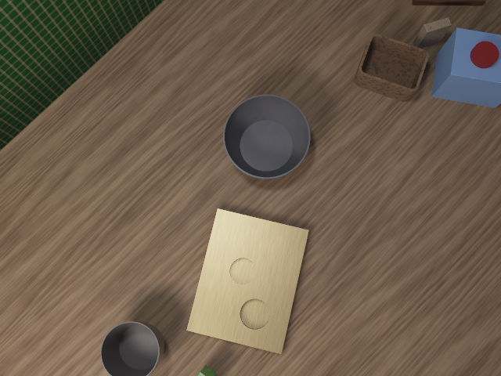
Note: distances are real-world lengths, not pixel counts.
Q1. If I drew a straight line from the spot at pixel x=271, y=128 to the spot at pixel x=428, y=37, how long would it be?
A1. 224 millimeters

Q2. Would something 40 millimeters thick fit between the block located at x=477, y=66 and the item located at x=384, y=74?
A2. No

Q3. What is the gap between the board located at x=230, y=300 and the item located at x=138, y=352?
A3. 28 millimeters

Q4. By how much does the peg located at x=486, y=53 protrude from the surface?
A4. 9 millimeters

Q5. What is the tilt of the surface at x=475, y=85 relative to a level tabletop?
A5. 90 deg

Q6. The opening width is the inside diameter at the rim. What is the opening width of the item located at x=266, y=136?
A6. 98 millimeters

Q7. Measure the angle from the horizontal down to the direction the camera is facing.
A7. 79 deg

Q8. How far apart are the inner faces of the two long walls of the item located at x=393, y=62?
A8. 50 millimeters

